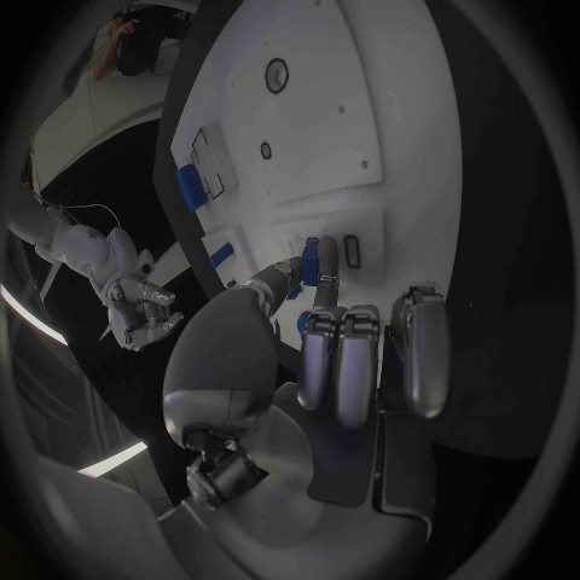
The range from the camera to pixel (x=398, y=155) is three inches.
The distance between the lens and pixel (x=245, y=197) is seven inches.
Pixel (x=307, y=201) sits five inches from the camera.
The camera sees pixel (x=413, y=236) at a depth of four inches.
From the viewpoint of this photo, pixel (x=273, y=144) is five inches away.
